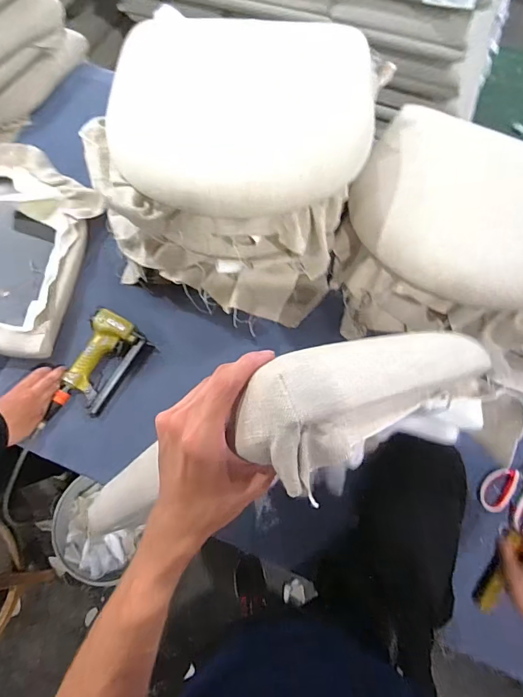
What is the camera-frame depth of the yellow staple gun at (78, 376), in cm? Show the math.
Edge pixels: (119, 314), (43, 423)
Real span parallel to the image plane: about 26.8 cm
Span in the image = sqrt((119 - 43)^2 + (423 - 314)^2) = 133 px
Focal length: about 420 px
Distance from the camera = focal length * real span / span in the image = 420 * 26.8 / 133 = 84.6 cm
